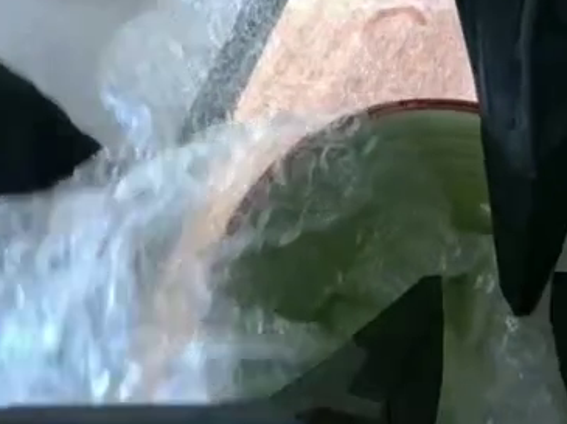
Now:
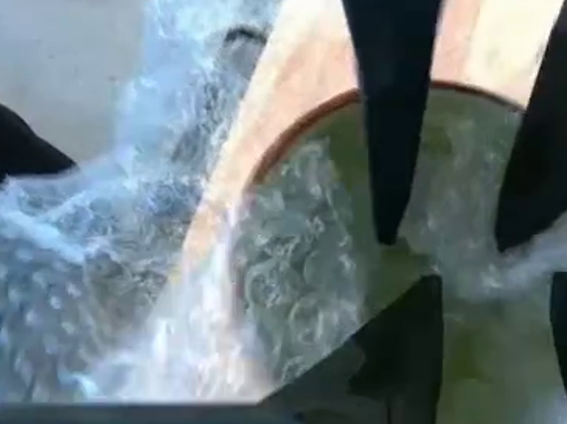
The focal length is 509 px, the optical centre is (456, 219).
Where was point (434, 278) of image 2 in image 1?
on the gripper
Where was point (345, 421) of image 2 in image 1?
on the gripper
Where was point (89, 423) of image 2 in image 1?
on the gripper
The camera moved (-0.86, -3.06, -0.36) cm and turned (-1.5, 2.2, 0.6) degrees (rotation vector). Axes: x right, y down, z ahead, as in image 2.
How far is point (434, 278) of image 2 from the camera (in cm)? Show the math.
In image 1: it moves with the camera, so can't triangulate
Depth by eye ≈ 10.4 cm
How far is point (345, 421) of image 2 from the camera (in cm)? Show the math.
In image 1: it moves with the camera, so can't triangulate
Depth by eye ≈ 4.0 cm
